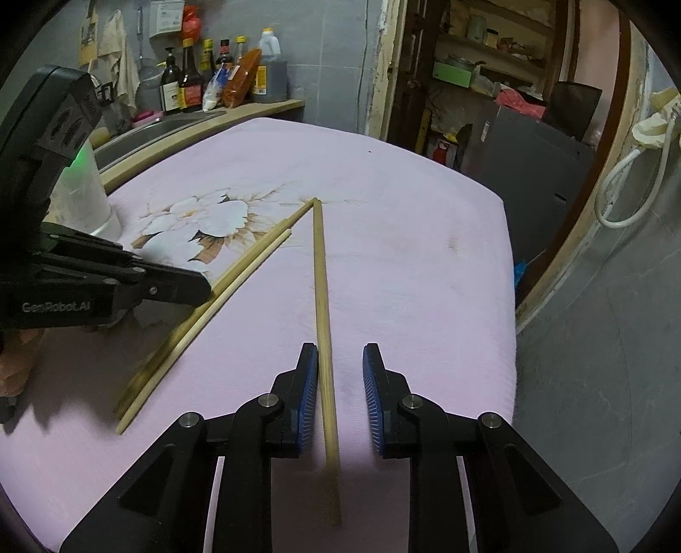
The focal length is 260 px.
### How far apart, point to point, are the single chopstick at (x=321, y=289) and pixel (x=147, y=444)?
14.0 cm.

### the single chopstick at (x=321, y=289) further from lens than pixel (x=532, y=192)
No.

### For this image, is the camera closer to pixel (x=310, y=323) or not, when compared with pixel (x=384, y=417)?
No.

### How far does pixel (x=147, y=444) lie from the point of view of this shot?
8.8 cm.

### I want the one farther from the camera, pixel (x=308, y=467) or pixel (x=442, y=182).
Pixel (x=442, y=182).

### If I drew a straight line from pixel (x=532, y=192) to pixel (x=451, y=392), how long would it be?
111.7 cm.

